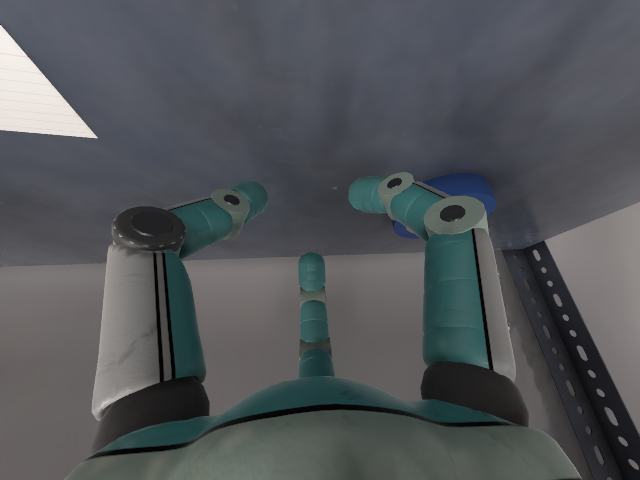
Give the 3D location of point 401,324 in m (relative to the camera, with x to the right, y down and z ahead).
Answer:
(0.156, 0.162, 0.439)

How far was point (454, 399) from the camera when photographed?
4.5cm

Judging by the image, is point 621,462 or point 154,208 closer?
point 154,208

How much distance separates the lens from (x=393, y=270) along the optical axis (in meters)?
0.48

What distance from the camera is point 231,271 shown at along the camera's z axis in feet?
1.48

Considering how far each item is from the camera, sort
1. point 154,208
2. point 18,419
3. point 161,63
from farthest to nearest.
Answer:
point 18,419 → point 161,63 → point 154,208

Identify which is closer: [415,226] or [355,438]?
[355,438]

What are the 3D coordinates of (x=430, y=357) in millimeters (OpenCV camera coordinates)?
(26, 27, 53)

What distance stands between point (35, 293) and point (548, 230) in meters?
0.91

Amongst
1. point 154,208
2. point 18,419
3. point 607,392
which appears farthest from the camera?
point 607,392

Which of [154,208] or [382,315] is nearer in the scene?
[154,208]

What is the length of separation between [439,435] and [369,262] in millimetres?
463

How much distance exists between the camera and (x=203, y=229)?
0.08 m

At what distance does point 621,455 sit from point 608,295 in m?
0.31

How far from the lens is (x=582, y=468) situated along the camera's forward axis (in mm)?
374

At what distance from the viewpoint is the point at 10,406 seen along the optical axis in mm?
342

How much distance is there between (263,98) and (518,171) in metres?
0.26

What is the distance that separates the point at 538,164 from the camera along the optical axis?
0.763 feet

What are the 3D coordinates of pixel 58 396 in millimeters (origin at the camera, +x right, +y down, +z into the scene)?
(-401, 240, 352)

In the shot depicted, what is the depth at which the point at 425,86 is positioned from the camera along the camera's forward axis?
150 mm

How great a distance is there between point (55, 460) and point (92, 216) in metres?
0.36

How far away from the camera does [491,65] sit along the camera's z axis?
0.14 metres

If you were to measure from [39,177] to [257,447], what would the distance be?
12.21 inches
